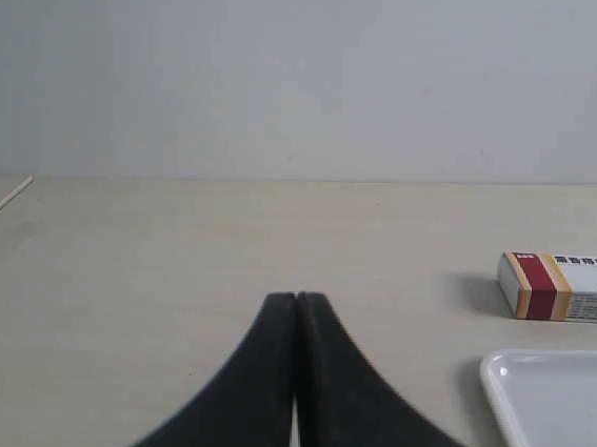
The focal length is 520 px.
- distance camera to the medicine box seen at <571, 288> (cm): 45
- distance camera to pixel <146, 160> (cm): 71
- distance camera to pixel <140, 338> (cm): 44
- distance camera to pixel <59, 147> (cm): 70
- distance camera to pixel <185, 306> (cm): 48
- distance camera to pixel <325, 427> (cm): 7
